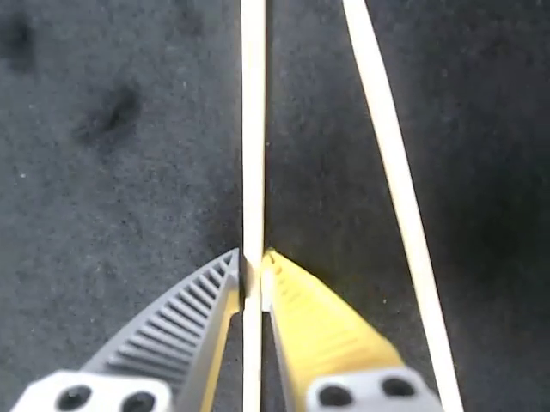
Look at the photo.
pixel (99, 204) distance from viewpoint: 4.9 inches.
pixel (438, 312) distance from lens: 5.5 inches.
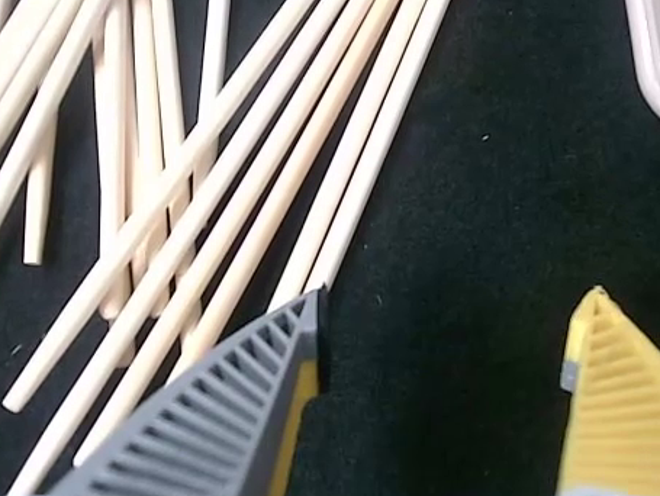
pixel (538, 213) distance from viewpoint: 6.2 inches.
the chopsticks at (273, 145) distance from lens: 6.5 inches.
